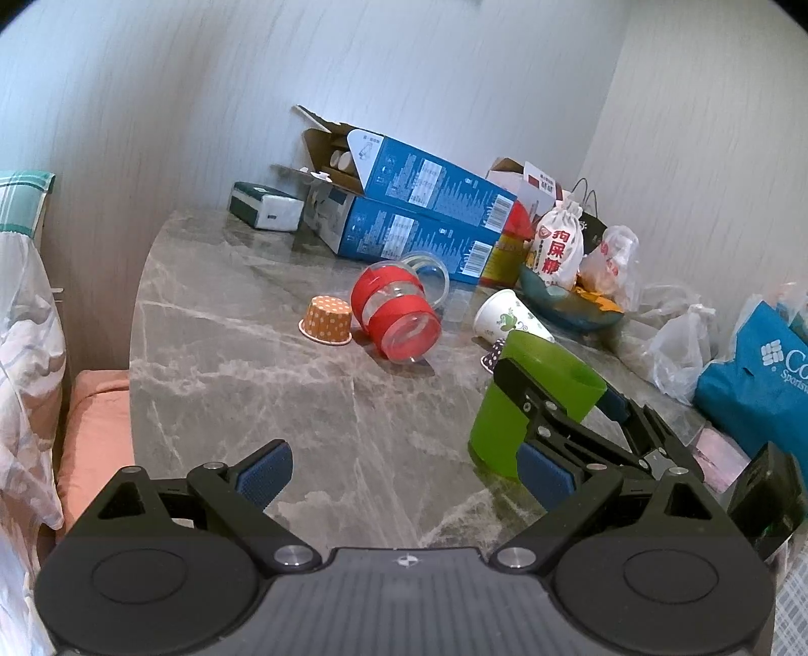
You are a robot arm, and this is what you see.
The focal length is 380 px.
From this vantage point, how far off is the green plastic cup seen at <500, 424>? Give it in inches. 8.9 inches
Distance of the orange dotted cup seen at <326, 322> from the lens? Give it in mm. 316 millimeters
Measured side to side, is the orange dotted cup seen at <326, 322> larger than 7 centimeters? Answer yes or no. No
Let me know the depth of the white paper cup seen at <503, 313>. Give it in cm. 42.1 centimeters
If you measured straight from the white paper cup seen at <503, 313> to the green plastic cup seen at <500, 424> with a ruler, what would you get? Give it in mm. 223 millimeters
